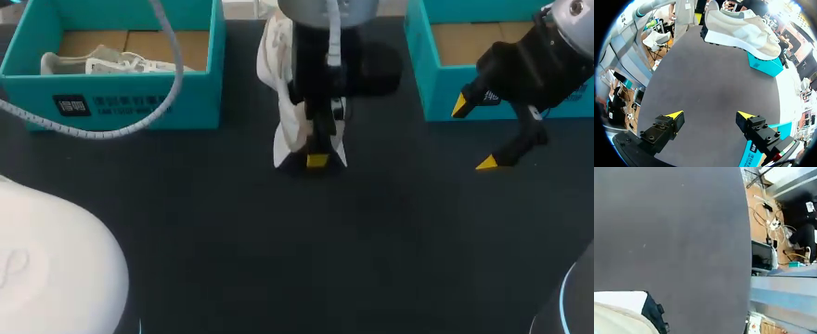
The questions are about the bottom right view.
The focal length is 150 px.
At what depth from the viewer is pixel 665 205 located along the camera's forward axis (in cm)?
40.4

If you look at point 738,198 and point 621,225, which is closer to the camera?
point 621,225

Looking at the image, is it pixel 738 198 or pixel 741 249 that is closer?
pixel 741 249

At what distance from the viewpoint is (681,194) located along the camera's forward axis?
1.419ft

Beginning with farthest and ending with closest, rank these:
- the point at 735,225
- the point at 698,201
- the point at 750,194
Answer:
the point at 750,194 → the point at 735,225 → the point at 698,201

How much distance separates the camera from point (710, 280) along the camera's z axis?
419 millimetres

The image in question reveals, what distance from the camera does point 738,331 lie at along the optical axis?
1.433ft

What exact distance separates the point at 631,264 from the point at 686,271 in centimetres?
15.0

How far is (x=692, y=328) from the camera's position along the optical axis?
373 mm

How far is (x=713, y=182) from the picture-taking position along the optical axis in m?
0.49

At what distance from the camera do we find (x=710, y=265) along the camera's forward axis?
16.83 inches

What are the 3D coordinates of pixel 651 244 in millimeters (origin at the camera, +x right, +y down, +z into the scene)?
(-140, -18, 367)

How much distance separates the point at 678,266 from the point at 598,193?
13.08 inches

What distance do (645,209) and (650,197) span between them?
4.5 centimetres

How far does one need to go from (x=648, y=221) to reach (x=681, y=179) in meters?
0.19

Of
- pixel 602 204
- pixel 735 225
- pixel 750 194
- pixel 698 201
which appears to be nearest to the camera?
pixel 602 204

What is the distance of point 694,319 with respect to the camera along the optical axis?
0.38 metres

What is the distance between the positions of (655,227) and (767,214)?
68.04 inches

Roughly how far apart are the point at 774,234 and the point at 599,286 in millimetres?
1881

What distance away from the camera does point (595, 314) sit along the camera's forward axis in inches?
2.04

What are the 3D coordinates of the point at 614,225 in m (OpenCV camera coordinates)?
(-0.236, -0.081, 0.335)

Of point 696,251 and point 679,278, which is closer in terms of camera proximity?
point 679,278

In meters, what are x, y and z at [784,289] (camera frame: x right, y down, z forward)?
(0.404, 0.161, 0.635)
